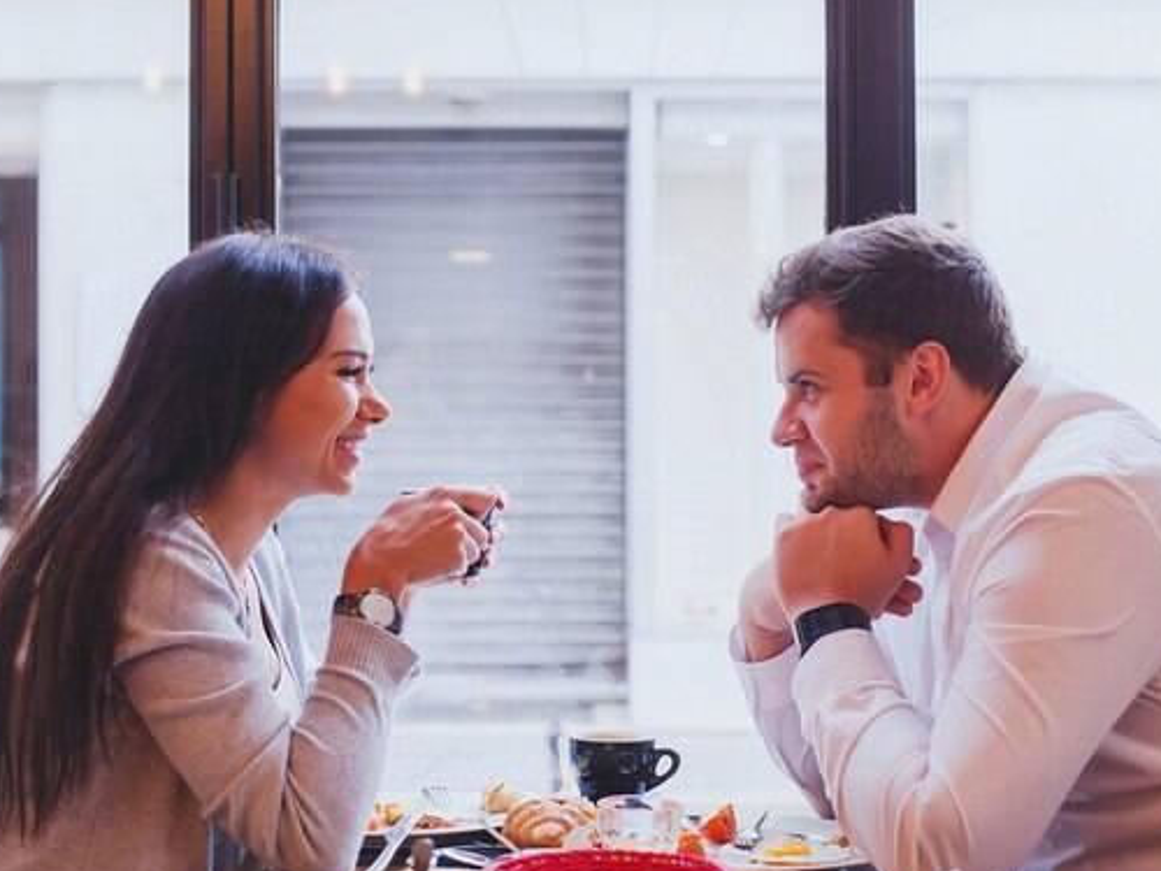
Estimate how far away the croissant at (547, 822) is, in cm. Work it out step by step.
Opposite edges: (501, 820), (593, 820)
Physical size ≈ 10.0 cm
Size in pixels = 593 - 501 = 92 px
Focal length ≈ 1650 px
Depth = focal length * physical size / size in pixels = 1650 * 10.0 / 92 = 179.3 cm
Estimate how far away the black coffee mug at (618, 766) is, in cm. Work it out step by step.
Opposite edges: (574, 770), (679, 752)
Physical size ≈ 12.5 cm
Size in pixels = sqrt((679 - 574)^2 + (770 - 752)^2) = 107 px
Depth = focal length * physical size / size in pixels = 1650 * 12.5 / 107 = 192.8 cm
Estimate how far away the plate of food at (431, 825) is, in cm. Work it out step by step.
Opposite edges: (363, 836), (489, 825)
Physical size ≈ 14.2 cm
Size in pixels = sqrt((489 - 363)^2 + (836 - 825)^2) = 126 px
Depth = focal length * physical size / size in pixels = 1650 * 14.2 / 126 = 186.0 cm
